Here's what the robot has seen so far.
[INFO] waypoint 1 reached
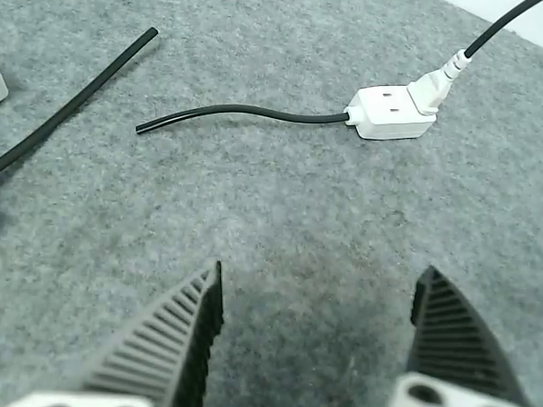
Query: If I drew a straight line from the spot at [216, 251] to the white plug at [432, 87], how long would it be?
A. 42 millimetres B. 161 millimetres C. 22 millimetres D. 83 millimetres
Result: B
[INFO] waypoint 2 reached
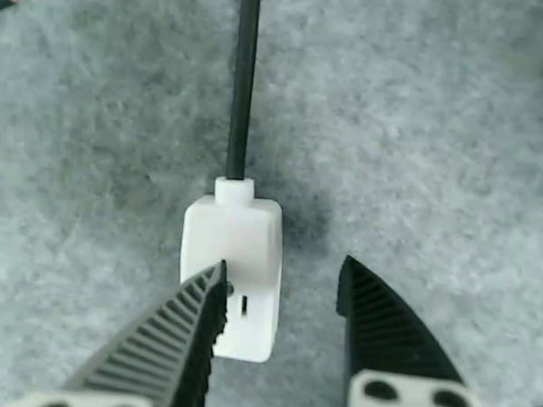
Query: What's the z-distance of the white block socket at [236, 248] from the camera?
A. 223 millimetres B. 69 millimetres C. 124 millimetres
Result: C
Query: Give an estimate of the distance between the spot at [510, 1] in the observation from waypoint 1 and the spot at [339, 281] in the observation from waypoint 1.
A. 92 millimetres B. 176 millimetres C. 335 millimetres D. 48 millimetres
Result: C
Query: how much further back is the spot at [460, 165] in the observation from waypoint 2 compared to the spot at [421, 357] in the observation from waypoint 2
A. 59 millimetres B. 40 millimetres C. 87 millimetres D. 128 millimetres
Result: B
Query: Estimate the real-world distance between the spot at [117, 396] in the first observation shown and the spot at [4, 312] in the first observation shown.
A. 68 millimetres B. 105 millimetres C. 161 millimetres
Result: B
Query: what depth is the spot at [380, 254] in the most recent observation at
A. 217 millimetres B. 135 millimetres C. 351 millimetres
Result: B
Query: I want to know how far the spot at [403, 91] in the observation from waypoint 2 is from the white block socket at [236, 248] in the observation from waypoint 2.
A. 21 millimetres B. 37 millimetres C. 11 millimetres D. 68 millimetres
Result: D
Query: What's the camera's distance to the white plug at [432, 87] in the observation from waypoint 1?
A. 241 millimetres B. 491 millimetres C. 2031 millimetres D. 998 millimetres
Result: A
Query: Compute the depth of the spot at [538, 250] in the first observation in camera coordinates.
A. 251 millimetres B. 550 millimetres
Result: A
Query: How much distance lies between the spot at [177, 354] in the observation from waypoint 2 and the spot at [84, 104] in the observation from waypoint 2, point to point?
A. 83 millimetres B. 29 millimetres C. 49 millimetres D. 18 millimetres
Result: A
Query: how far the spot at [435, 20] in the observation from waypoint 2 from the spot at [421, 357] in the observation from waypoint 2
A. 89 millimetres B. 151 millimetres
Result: A
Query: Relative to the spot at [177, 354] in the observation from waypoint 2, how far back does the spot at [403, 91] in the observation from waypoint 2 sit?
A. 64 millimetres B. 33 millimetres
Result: B
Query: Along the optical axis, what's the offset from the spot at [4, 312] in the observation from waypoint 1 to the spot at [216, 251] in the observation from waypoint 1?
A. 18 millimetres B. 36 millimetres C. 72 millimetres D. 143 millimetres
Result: B
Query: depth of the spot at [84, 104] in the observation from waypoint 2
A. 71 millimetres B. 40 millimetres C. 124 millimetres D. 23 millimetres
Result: C
